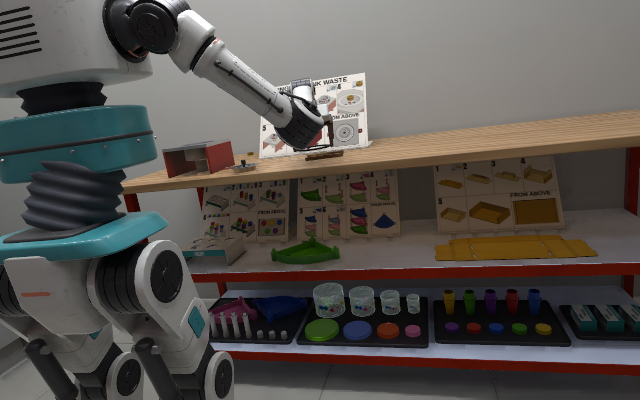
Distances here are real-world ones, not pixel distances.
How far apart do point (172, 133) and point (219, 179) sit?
33.41 inches

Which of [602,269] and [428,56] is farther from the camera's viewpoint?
[428,56]

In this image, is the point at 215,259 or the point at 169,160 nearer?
the point at 169,160

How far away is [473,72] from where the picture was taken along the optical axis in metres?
1.53

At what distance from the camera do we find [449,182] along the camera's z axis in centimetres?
151.3

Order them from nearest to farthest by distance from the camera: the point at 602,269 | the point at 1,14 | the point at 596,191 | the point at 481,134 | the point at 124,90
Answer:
the point at 1,14
the point at 602,269
the point at 481,134
the point at 596,191
the point at 124,90

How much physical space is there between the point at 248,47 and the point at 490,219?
121.9 cm

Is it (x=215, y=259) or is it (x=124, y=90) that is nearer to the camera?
(x=215, y=259)

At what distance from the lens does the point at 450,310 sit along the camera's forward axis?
151.4 centimetres

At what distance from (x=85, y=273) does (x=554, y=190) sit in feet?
4.73

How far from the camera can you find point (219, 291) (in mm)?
2003

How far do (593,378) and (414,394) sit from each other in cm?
60.2

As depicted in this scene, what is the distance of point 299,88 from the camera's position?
1010 millimetres

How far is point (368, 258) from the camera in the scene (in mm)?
1357

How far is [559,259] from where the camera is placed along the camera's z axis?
3.778 feet

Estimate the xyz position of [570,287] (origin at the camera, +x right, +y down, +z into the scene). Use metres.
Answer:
(1.012, 0.354, 1.597)

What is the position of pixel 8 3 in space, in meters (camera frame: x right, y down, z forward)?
(-0.503, -0.318, 0.639)

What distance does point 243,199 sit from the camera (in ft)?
5.74

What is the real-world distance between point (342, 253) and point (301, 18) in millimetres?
978

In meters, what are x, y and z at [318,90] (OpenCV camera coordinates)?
(-0.006, -0.423, 1.525)

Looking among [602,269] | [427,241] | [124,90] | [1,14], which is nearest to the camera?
[1,14]

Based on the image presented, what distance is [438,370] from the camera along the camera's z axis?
1.48 metres

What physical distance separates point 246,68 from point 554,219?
1.19 meters
